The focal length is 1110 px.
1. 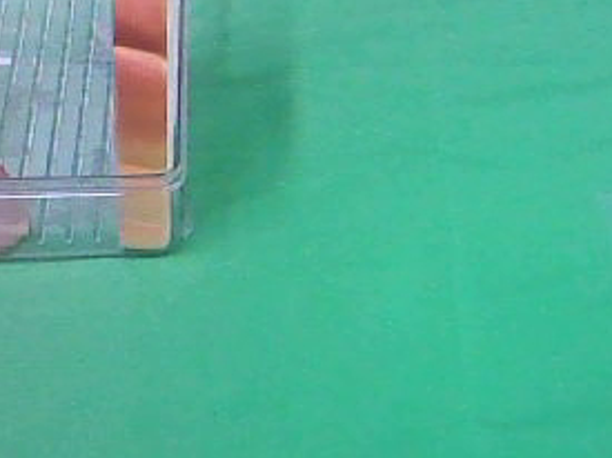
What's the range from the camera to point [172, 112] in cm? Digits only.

40.9

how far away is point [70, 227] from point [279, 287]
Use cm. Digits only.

8.4

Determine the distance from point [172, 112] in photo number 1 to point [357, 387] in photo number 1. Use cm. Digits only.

12.1

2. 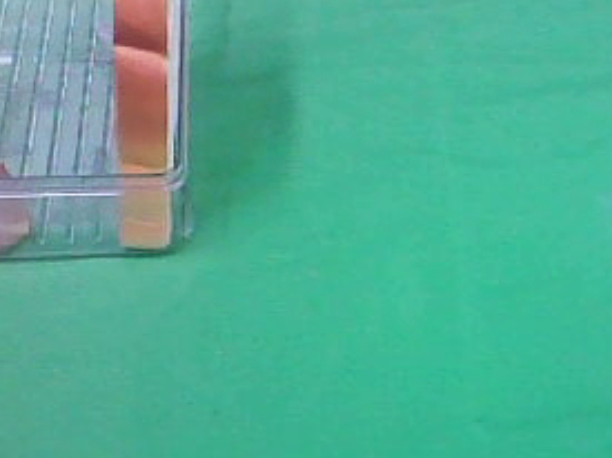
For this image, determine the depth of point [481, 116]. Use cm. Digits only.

50.9

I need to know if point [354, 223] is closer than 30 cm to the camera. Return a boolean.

False

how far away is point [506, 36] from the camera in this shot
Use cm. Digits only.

54.8

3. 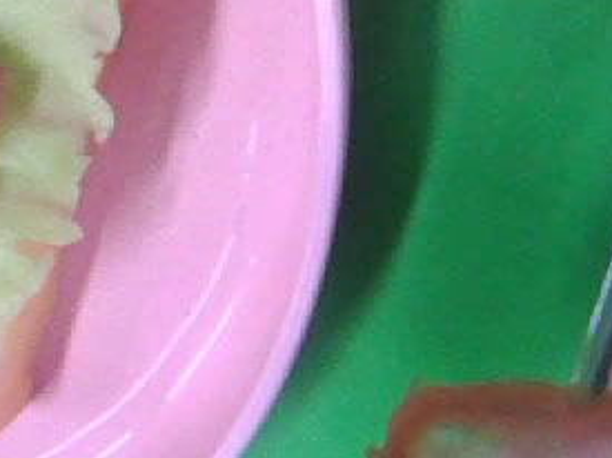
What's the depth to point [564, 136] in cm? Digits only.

16.6

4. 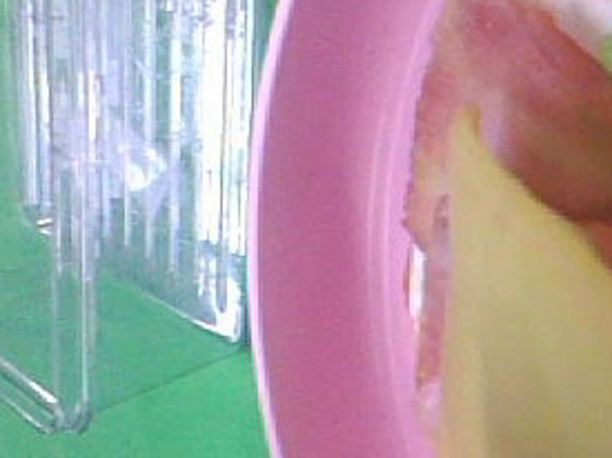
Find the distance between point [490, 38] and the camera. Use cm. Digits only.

15.0

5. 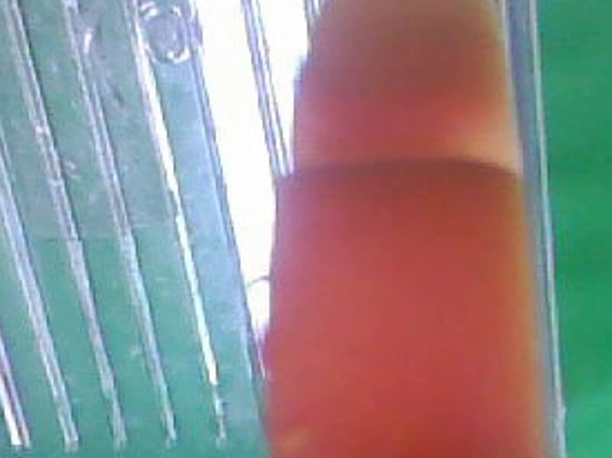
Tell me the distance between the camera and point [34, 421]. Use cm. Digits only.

24.0

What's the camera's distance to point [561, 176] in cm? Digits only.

20.3

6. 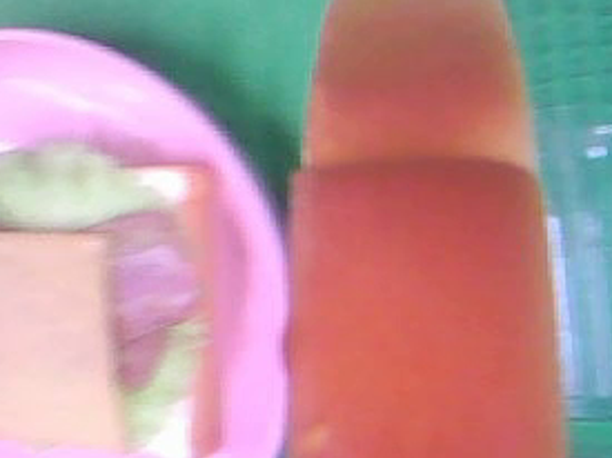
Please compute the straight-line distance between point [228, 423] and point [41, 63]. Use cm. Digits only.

14.4

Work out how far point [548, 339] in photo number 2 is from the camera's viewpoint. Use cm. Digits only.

42.3

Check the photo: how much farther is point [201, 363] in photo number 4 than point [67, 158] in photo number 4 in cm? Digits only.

5.5

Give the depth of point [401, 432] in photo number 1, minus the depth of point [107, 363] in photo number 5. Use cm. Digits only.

16.6

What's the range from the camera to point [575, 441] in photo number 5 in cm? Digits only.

22.0

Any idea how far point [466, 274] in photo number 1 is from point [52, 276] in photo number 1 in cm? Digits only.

16.4

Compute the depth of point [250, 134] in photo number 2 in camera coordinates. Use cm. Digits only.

50.2

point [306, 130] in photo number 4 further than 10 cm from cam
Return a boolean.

True

